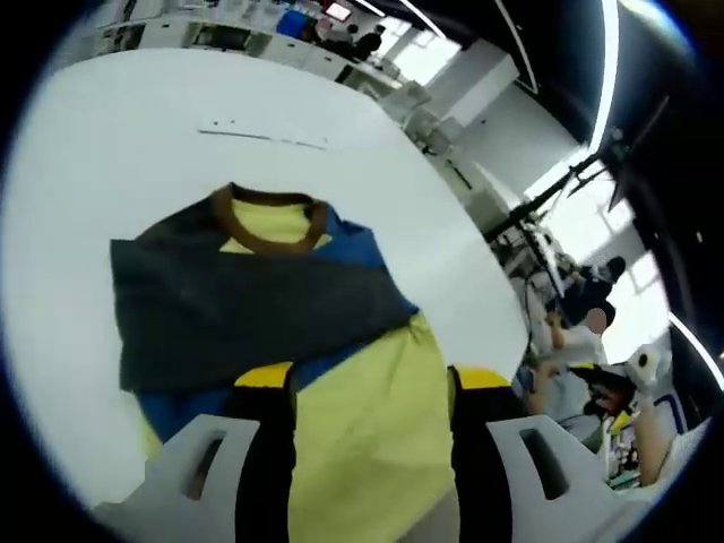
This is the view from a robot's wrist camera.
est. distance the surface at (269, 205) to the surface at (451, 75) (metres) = 4.59
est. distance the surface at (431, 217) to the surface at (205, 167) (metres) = 0.46
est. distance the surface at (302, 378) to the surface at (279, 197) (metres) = 0.20
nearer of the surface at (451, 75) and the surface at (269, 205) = surface at (269, 205)
